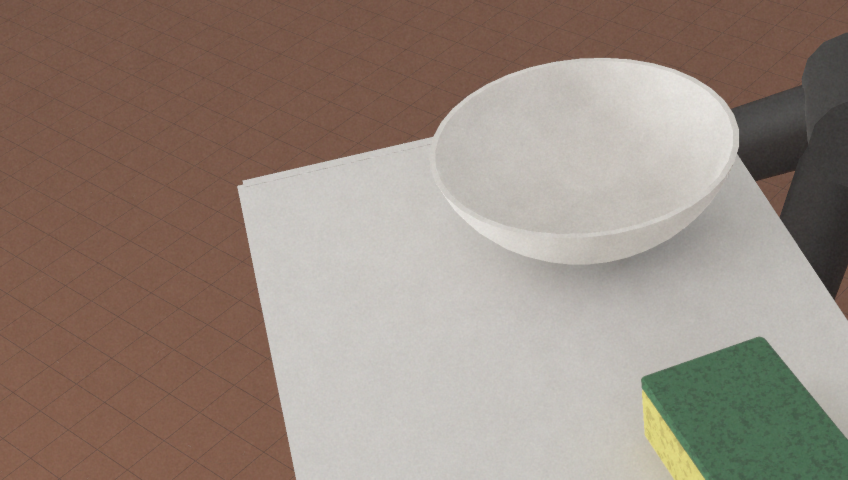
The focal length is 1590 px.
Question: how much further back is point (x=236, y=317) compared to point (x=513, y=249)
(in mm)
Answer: 1005

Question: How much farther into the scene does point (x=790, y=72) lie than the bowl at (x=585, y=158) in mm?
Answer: 1153

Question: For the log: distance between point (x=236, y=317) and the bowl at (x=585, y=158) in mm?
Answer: 974

